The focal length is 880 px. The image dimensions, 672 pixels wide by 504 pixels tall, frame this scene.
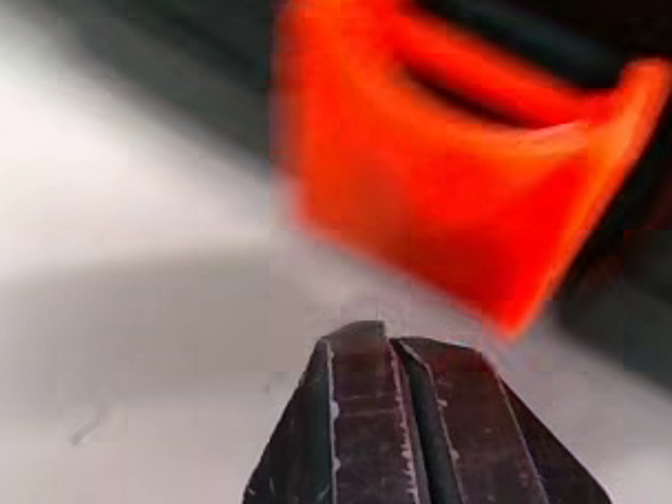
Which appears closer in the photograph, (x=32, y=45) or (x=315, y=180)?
(x=315, y=180)

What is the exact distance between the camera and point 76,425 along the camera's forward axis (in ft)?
0.36

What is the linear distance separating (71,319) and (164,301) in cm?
1.2

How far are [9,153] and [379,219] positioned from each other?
0.221 feet

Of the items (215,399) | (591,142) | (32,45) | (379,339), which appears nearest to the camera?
(591,142)

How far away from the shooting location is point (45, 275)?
11.9 cm

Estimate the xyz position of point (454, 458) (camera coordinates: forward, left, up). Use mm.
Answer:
(68, -9, -16)

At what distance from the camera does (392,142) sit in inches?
2.99

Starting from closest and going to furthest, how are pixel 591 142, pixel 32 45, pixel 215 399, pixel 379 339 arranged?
pixel 591 142
pixel 379 339
pixel 215 399
pixel 32 45

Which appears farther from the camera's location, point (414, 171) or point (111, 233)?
point (111, 233)

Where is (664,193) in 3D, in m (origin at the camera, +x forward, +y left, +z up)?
(0.083, -0.031, 0.005)

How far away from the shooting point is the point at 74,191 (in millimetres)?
125

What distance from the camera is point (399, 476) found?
0.07 meters

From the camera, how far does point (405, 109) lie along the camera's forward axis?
74mm

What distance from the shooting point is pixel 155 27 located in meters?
0.11

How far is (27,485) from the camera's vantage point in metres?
0.11

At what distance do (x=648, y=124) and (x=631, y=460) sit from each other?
1.78 inches

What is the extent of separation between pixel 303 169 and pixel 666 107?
0.110 feet

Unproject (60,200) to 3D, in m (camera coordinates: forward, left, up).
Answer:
(0.125, 0.038, 0.007)

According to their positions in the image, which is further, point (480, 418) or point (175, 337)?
point (175, 337)

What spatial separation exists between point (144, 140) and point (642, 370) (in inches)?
2.95

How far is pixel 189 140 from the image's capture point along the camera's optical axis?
130 mm

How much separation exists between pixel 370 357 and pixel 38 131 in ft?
0.23
